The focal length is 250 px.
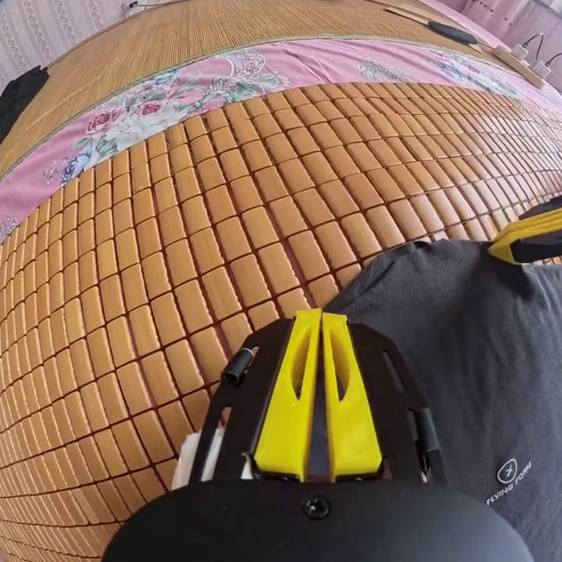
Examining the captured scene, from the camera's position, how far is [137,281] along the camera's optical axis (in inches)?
8.76

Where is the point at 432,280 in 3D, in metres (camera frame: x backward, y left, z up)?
(-0.199, -0.136, 0.004)

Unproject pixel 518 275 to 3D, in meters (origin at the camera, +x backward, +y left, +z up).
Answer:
(-0.194, -0.259, 0.015)

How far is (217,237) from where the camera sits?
0.757ft

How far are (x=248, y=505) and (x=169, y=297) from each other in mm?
199

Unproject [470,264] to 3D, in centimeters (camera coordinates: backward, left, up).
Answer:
(-20.1, -18.6, 2.1)

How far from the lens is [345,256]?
0.22 meters

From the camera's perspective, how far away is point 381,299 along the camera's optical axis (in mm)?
195

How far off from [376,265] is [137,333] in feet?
0.72

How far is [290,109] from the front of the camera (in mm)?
282

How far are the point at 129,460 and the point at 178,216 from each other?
23.2 cm

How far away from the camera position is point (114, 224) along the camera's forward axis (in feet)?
0.81

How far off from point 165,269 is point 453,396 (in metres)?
0.29

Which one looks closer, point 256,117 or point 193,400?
point 193,400

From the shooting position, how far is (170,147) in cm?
27.6

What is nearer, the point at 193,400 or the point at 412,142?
the point at 193,400

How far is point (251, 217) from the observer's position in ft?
0.77

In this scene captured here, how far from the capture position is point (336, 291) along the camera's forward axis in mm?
207

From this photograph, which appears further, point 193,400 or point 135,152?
point 135,152

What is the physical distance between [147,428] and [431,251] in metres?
0.30
